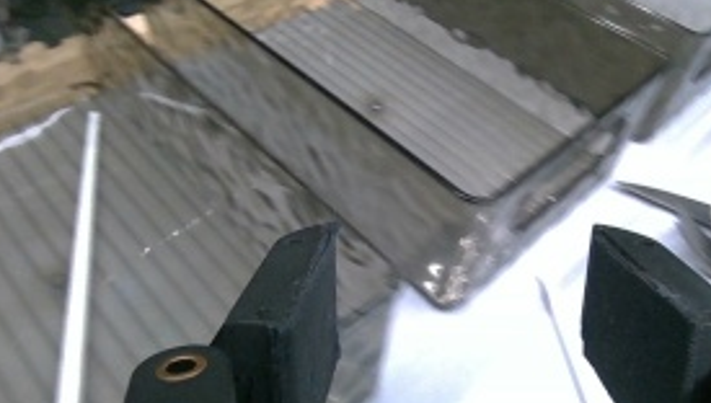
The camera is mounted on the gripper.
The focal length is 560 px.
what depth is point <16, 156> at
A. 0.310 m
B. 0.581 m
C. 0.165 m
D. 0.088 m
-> A.
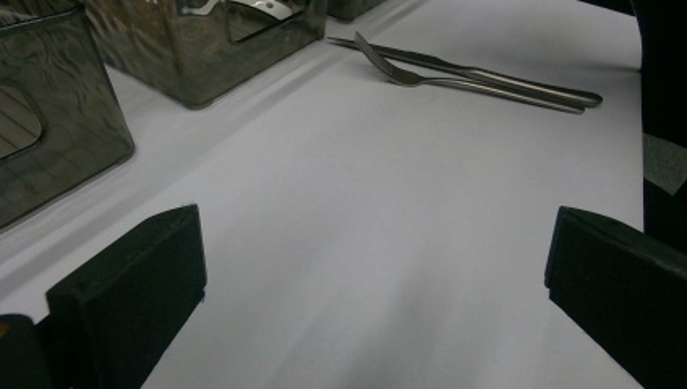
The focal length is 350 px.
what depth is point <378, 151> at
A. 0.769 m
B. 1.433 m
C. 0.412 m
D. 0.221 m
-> D.
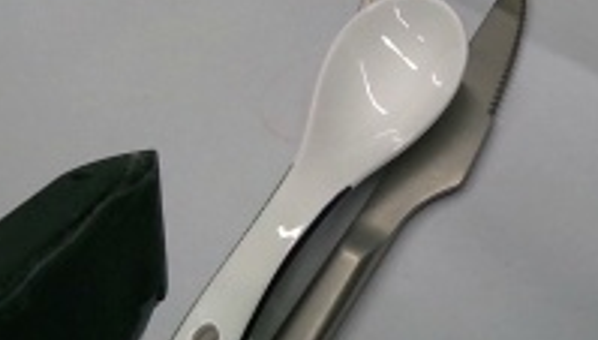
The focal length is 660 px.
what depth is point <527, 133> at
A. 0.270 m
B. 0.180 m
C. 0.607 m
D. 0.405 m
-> B.
